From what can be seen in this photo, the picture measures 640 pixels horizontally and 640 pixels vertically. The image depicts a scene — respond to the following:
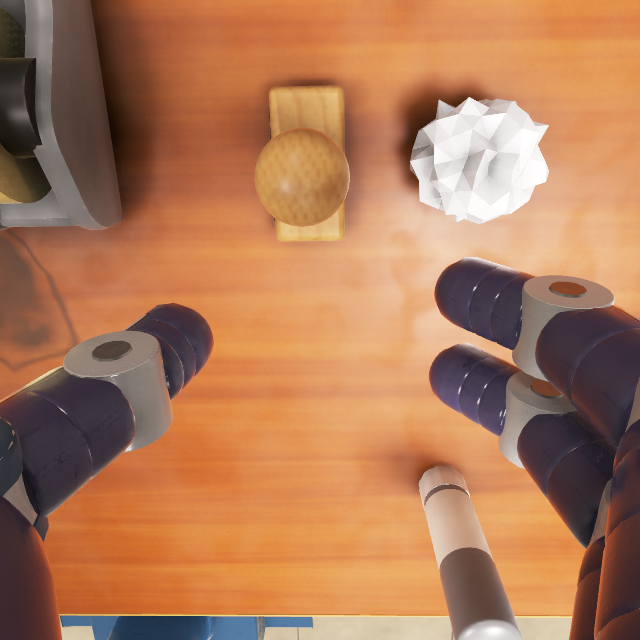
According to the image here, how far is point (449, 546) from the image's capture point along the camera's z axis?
233 millimetres

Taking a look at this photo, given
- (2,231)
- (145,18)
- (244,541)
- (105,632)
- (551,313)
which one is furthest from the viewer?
(105,632)

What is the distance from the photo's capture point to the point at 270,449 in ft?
0.93

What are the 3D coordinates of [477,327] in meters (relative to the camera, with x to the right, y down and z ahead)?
(0.033, 0.002, 0.111)

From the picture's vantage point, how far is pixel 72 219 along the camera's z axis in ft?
0.69

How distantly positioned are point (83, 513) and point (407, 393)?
0.20 m

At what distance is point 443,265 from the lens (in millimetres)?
245

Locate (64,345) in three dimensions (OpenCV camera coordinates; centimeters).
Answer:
(-12.9, 1.3, 26.3)

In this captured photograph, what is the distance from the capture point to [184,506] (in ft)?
0.98

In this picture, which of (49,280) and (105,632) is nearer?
(49,280)

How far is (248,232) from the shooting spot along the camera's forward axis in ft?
0.79

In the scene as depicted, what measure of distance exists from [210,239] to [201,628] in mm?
881

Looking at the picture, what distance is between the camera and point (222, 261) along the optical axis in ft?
0.81

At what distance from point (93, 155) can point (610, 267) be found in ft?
0.76

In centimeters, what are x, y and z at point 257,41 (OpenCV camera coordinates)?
(-2.6, -11.4, 21.4)

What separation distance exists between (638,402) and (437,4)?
0.19m

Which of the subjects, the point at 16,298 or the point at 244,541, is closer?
the point at 16,298

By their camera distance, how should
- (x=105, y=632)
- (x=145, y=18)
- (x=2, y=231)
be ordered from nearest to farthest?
(x=145, y=18) → (x=2, y=231) → (x=105, y=632)

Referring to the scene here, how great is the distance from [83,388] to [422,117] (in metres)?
0.18

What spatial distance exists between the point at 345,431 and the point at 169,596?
6.29 inches

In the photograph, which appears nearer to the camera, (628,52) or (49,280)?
(628,52)

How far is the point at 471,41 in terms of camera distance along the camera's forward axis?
0.21 metres

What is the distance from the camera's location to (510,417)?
0.11 m
